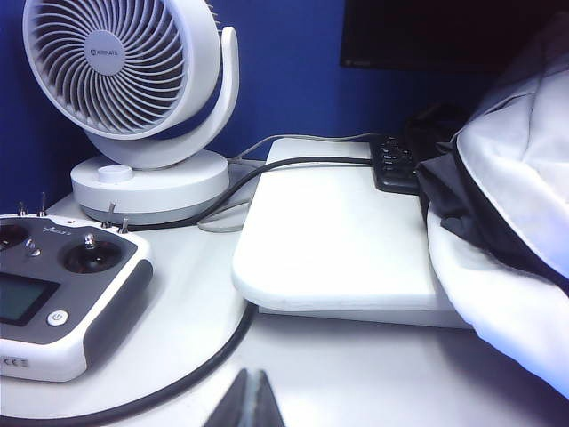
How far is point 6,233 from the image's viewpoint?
0.345 m

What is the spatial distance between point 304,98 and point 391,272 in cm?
44.2

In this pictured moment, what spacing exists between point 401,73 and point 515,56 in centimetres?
17.2

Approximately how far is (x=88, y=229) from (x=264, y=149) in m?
0.404

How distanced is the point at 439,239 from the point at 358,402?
0.140m

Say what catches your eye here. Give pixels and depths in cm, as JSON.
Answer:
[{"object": "remote controller", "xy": [53, 285], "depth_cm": 30.7}, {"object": "white board", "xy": [338, 231], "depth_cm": 39.4}, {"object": "keyboard", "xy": [396, 164], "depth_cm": 52.5}, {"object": "white fan", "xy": [125, 72], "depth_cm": 44.5}]

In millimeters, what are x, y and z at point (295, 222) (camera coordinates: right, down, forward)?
(4, 8, 407)

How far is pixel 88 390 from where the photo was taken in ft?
0.921

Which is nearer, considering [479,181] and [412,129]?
[479,181]

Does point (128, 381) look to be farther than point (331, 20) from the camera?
No

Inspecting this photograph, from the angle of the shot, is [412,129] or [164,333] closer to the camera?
[164,333]

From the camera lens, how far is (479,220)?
1.033 ft

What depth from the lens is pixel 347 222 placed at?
0.413 m

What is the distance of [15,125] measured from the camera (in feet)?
1.514

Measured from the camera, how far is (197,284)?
1.303ft

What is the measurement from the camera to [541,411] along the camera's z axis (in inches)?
11.17

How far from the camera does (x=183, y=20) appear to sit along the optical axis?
417mm

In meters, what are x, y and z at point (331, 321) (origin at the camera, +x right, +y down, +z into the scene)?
(0.035, 0.095, 0.357)
